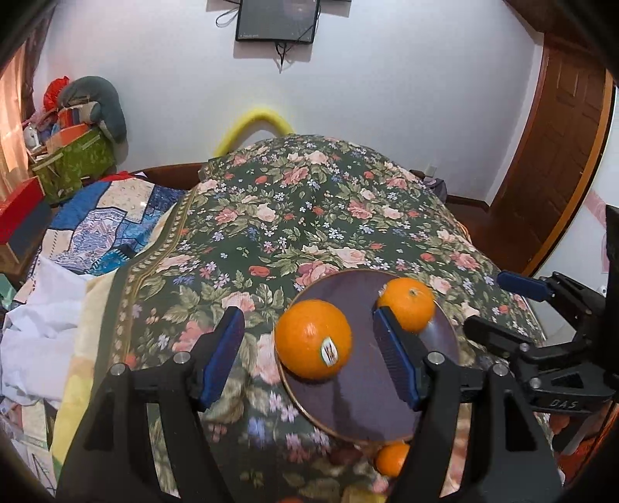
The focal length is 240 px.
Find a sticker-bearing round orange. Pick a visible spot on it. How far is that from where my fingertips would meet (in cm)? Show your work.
Where the fingertips would meet: pixel (309, 311), depth ≈ 13.1 cm
Sticker-bearing round orange: pixel (313, 339), depth ≈ 16.5 cm
Ahead = object depth - fingertip depth = 16.5 - 13.1 = 3.4 cm
Right of the fingertips ≈ 0.3 cm
Down from the fingertips ≈ 3.1 cm
Distance = √(ahead² + right² + down²) = √(3.4² + 0.3² + 3.1²) = 4.6 cm
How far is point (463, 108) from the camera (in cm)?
122.6
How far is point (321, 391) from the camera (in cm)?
18.2
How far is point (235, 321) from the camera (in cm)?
9.6
